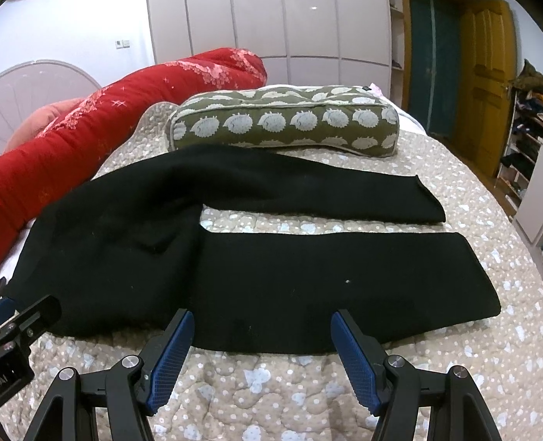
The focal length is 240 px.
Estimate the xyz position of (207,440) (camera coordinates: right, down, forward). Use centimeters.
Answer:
(-3.8, 13.1, 9.5)

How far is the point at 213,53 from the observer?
38.34 inches

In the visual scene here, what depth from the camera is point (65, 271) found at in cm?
19.6

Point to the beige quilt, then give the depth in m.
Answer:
(257, 422), 0.106 m

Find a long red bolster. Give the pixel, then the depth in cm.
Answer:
(75, 148), 36.4 cm

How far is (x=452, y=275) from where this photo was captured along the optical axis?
16.6 cm

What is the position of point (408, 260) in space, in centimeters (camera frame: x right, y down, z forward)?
(12.4, 3.2, 18.9)

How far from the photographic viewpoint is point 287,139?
374mm

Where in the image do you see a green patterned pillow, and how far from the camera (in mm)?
(284,124), 354 mm

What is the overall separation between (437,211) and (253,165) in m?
0.23

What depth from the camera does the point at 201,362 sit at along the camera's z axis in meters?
0.14

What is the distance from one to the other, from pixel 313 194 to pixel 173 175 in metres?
0.17

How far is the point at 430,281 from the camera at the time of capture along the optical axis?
0.17 metres

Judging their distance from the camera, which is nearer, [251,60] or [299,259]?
[299,259]

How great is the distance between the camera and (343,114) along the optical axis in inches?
13.57

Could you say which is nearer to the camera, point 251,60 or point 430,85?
point 251,60

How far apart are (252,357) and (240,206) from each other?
17.3 cm

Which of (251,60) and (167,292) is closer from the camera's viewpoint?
(167,292)

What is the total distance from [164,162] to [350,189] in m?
0.23

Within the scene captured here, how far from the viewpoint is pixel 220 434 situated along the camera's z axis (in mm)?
98
